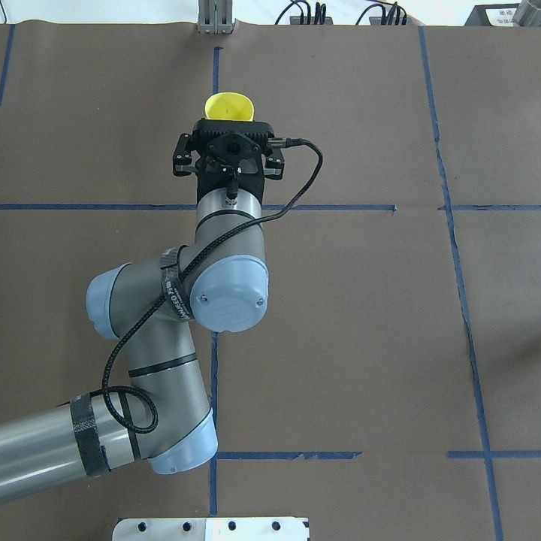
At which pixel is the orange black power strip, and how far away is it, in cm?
(297, 13), 114.9 cm
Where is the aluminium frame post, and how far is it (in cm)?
(214, 16), 99.1 cm
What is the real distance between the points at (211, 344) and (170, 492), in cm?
21.8
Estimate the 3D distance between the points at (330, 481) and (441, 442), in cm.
17.2
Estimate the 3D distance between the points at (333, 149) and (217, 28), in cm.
33.5
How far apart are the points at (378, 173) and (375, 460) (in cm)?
47.8
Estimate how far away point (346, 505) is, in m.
0.734
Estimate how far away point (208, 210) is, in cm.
56.8
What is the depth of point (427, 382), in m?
0.794
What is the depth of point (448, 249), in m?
0.870
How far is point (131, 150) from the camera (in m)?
0.936
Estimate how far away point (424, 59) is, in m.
1.017
